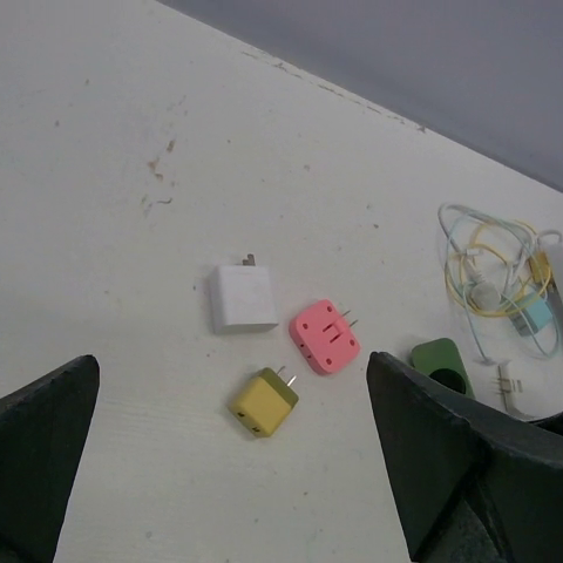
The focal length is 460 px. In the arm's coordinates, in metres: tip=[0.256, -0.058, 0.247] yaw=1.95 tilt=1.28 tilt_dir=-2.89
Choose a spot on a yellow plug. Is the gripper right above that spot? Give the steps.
Yellow plug: at (266, 399)
Going straight down, the gripper lands at: (123, 433)
Error right in the picture ≈ 0.110 m
Error up in the picture ≈ 0.029 m
Picture right, in the arm's axes = (cos(yaw), sin(yaw)) = (cos(1.95), sin(1.95)) = (-0.370, 0.929)
Picture up, in the arm's axes = (-sin(yaw), cos(yaw)) = (-0.929, -0.370)
Move = error right * picture right + error up * picture up = 0.110 * (-0.370, 0.929) + 0.029 * (-0.929, -0.370) = (-0.068, 0.091) m
Goal = tip + move = (0.256, -0.058) + (-0.068, 0.091) = (0.188, 0.033) m
Length of the move = sqrt((-0.068)^2 + 0.091^2) = 0.114 m
Lined up (within 0.02 m)? 0.114 >= 0.02, so no
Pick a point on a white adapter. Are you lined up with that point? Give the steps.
White adapter: at (243, 304)
Going straight down, the gripper lands at: (123, 433)
Error right in the picture ≈ 0.085 m
Error up in the picture ≈ 0.108 m
Picture right, in the arm's axes = (cos(yaw), sin(yaw)) = (cos(1.95), sin(1.95)) = (-0.370, 0.929)
Picture up, in the arm's axes = (-sin(yaw), cos(yaw)) = (-0.929, -0.370)
Move = error right * picture right + error up * picture up = 0.085 * (-0.370, 0.929) + 0.108 * (-0.929, -0.370) = (-0.132, 0.039) m
Goal = tip + move = (0.256, -0.058) + (-0.132, 0.039) = (0.124, -0.019) m
Length of the move = sqrt((-0.132)^2 + 0.039^2) = 0.138 m
Lined up (within 0.02 m)? 0.138 >= 0.02, so no
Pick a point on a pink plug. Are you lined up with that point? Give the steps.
Pink plug: at (324, 337)
Going straight down, the gripper lands at: (123, 433)
Error right in the picture ≈ 0.175 m
Error up in the picture ≈ 0.094 m
Picture right, in the arm's axes = (cos(yaw), sin(yaw)) = (cos(1.95), sin(1.95)) = (-0.370, 0.929)
Picture up, in the arm's axes = (-sin(yaw), cos(yaw)) = (-0.929, -0.370)
Move = error right * picture right + error up * picture up = 0.175 * (-0.370, 0.929) + 0.094 * (-0.929, -0.370) = (-0.152, 0.128) m
Goal = tip + move = (0.256, -0.058) + (-0.152, 0.128) = (0.104, 0.070) m
Length of the move = sqrt((-0.152)^2 + 0.128^2) = 0.199 m
Lined up (within 0.02 m)? 0.199 >= 0.02, so no
